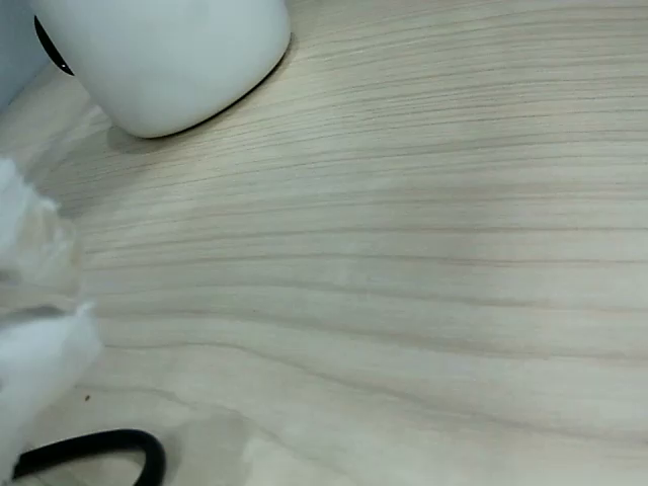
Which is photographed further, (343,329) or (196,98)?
(196,98)

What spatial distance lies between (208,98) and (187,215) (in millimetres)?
21

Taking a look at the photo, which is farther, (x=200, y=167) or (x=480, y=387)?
(x=200, y=167)

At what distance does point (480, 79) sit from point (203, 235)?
0.119 feet

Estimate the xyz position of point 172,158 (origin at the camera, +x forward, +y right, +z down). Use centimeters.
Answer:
(8.1, -2.5, -1.4)

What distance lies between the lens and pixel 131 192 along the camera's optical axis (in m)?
0.079

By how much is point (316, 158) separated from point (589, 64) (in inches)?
1.33

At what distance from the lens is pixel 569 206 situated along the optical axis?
0.048 m

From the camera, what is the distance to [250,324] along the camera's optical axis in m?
0.053

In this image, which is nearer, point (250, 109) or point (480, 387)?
point (480, 387)

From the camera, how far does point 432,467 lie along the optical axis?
3.7 centimetres

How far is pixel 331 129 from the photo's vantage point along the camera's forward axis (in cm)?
7.0

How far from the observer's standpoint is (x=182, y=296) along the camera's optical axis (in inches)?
2.31

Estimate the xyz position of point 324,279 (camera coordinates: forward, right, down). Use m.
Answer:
(0.053, -0.002, 0.002)

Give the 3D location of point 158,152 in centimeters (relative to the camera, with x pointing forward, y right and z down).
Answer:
(8.4, -2.9, -1.6)

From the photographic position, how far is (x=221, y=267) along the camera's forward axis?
0.059 metres

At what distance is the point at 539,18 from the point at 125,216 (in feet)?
0.203

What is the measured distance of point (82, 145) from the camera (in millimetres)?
101

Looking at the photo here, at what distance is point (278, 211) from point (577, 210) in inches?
1.19

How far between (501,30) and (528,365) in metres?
0.051

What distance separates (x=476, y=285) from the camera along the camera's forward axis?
4.6cm
